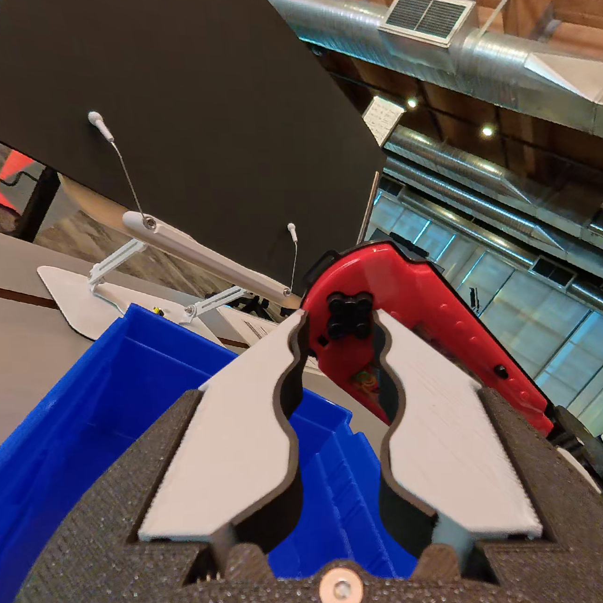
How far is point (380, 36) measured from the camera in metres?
3.329

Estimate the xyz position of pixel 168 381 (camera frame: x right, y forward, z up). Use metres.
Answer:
(-0.103, 0.307, -0.067)

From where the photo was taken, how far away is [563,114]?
2.600m

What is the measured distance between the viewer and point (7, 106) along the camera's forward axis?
0.332 m

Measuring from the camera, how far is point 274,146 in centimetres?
50.4

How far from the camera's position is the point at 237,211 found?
473mm

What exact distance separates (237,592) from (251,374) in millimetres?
56

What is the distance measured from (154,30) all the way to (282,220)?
0.215m

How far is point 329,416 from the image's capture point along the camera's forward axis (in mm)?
345

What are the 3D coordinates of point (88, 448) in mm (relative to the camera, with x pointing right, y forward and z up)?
(-151, 277, -109)

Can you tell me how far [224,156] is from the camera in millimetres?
458

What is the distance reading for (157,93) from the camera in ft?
1.332

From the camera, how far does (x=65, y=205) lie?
2161 mm

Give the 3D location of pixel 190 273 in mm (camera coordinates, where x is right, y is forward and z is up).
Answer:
(-1043, 3864, 217)
